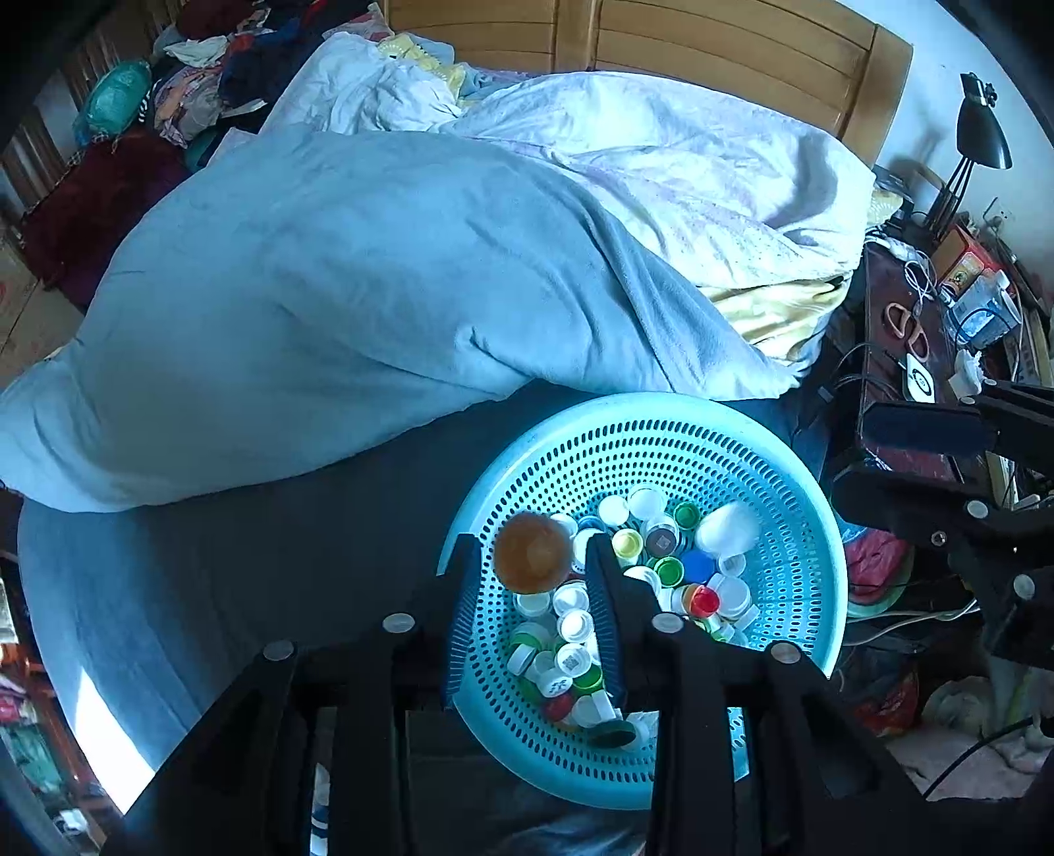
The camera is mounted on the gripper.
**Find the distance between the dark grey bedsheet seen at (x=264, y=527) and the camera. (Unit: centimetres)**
approx. 41.2 centimetres

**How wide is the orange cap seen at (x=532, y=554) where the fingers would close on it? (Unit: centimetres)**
approx. 2.3 centimetres

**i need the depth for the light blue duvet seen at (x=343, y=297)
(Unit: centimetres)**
approx. 41.3 centimetres

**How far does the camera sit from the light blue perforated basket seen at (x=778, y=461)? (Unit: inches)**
approx. 12.2 inches

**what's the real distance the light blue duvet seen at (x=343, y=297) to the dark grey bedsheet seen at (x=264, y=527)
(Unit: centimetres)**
approx. 29.4 centimetres

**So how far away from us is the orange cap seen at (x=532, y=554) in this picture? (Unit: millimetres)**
approx. 113 millimetres

